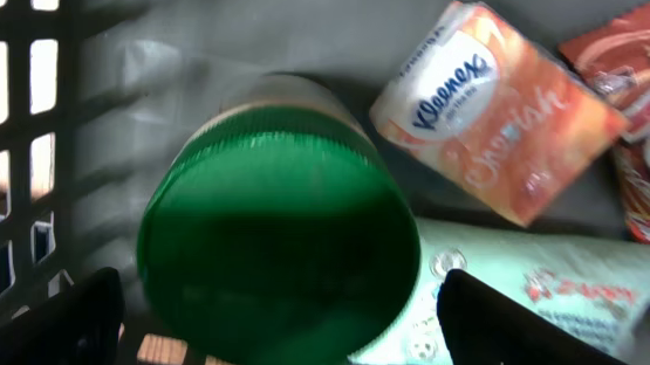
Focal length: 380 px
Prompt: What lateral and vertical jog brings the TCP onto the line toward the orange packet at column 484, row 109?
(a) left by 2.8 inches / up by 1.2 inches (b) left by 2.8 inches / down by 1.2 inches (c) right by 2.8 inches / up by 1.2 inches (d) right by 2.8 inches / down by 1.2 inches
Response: (c) right by 2.8 inches / up by 1.2 inches

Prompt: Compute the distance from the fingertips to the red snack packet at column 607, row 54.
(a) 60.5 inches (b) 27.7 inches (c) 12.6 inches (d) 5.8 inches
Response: (d) 5.8 inches

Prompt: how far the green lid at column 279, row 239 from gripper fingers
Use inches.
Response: 0.8 inches

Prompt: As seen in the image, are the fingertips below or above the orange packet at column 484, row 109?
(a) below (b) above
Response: (a) below

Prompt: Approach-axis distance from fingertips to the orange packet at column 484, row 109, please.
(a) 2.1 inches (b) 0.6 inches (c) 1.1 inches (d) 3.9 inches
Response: (a) 2.1 inches

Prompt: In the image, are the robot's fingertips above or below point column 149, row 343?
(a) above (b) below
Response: (a) above

